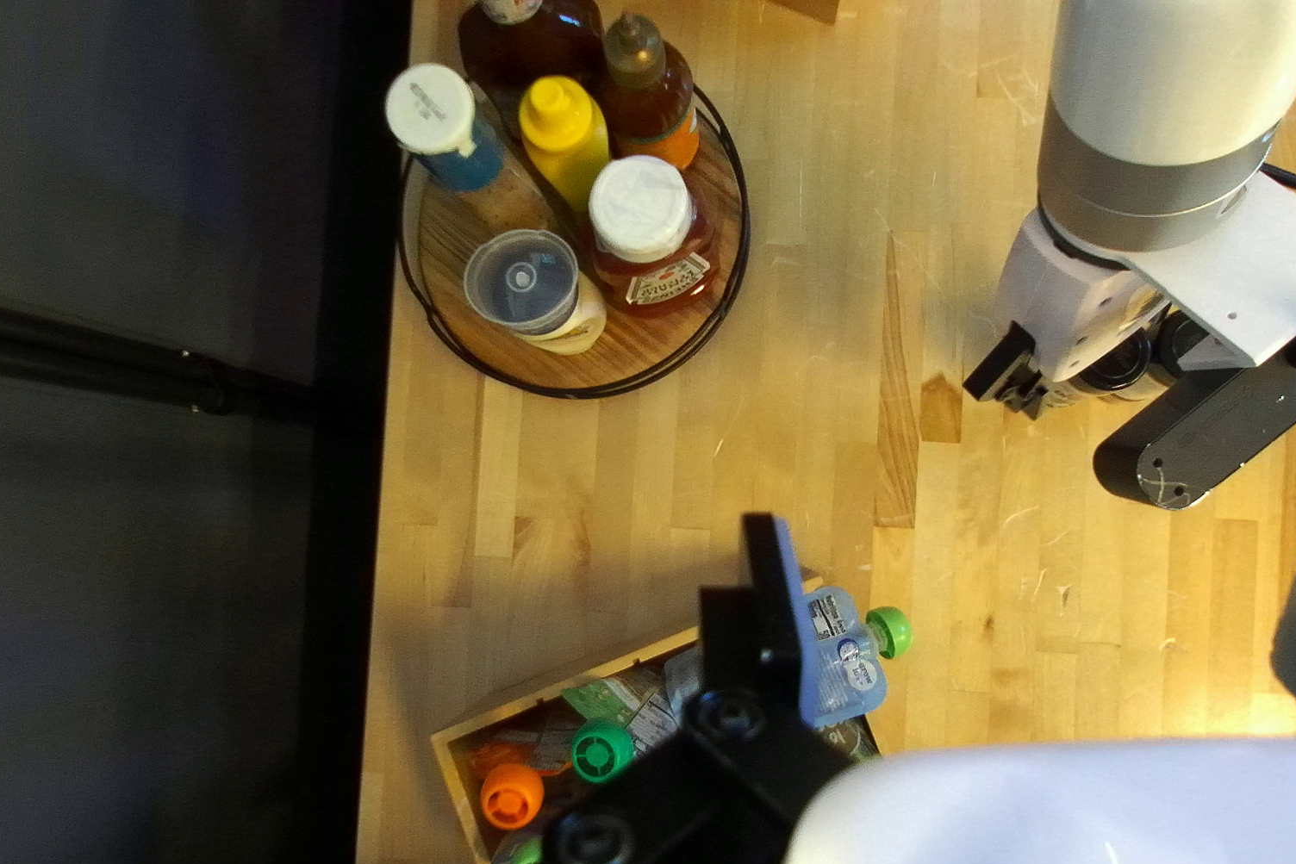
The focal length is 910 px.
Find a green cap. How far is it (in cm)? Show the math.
Pixel: (602, 744)
Endpoints: (577, 772), (623, 727)
Size in pixels = √((623 - 577)² + (772 - 727)²) = 64 px
True size ≈ 3.5 cm
Distance from the camera = focal length × true size / size in pixels = 910 × 3.5 / 64 = 49.8 cm
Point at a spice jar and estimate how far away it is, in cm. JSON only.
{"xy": [654, 231], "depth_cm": 47.1}
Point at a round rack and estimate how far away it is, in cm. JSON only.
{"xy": [643, 347], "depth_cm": 62.4}
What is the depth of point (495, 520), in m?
0.654
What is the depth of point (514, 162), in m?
0.495
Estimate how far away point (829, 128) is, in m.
0.641
